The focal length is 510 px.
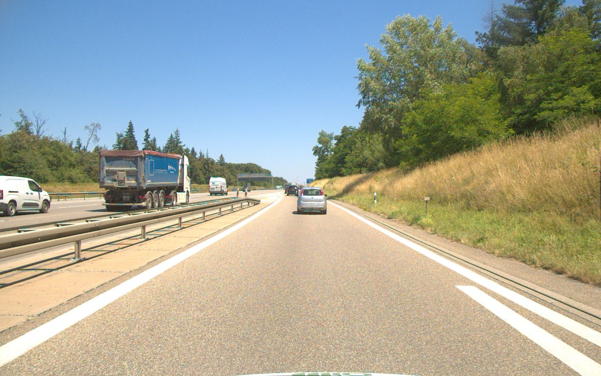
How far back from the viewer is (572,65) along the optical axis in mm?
32611

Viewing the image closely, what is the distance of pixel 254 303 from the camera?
656 cm

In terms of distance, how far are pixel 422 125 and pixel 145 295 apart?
3311cm

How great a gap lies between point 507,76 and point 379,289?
33691mm

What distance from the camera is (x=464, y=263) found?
406 inches

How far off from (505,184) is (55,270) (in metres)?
13.4

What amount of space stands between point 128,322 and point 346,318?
2.45 metres

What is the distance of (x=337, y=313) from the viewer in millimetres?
6157

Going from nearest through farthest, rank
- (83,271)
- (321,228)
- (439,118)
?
1. (83,271)
2. (321,228)
3. (439,118)

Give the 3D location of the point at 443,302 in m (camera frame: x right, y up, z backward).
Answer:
(1.82, -1.47, -6.65)

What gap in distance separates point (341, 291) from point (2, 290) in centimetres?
486

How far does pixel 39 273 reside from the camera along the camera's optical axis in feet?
27.8

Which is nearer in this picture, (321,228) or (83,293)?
(83,293)

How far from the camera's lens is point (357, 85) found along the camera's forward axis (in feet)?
199

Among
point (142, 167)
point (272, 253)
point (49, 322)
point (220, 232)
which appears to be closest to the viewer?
point (49, 322)

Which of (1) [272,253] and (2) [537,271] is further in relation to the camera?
(1) [272,253]

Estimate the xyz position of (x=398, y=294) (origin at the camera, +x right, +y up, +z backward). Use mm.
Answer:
(1327, -1490, -7224)

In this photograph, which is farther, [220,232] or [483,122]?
[483,122]

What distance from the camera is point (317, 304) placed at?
21.3 feet

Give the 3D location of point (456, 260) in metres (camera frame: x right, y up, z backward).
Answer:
(3.15, -1.51, -10.57)

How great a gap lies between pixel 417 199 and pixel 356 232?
773 cm

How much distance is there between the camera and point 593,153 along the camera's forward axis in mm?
12832

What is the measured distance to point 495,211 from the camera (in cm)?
1538
